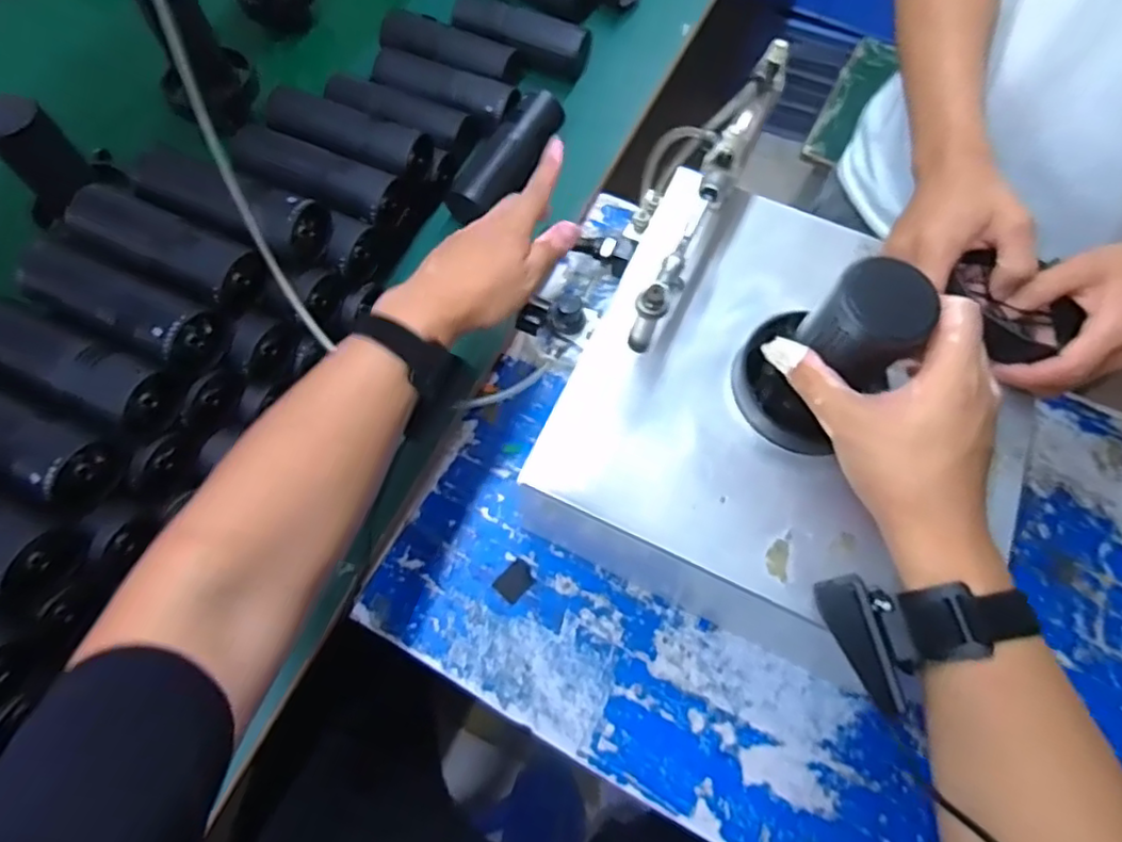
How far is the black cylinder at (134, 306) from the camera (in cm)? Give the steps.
Opposite edges: (22, 257), (218, 356)
Real size ≈ 17.1 cm
Size in pixels = √((218 − 22)² + (356 − 257)²) = 220 px
Focal length ≈ 660 px
Depth = focal length × real size / size in pixels = 660 × 17.1 / 220 = 51.3 cm
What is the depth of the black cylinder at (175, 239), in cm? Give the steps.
Opposite edges: (70, 202), (259, 290)
Real size ≈ 16.7 cm
Size in pixels = √((259 − 70)² + (290 − 202)²) = 208 px
Depth = focal length × real size / size in pixels = 660 × 16.7 / 208 = 53.0 cm
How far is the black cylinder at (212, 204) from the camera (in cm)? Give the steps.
Opposite edges: (138, 160), (326, 247)
Real size ≈ 16.9 cm
Size in pixels = √((326 − 138)² + (247 − 160)²) = 207 px
Depth = focal length × real size / size in pixels = 660 × 16.9 / 207 = 53.9 cm
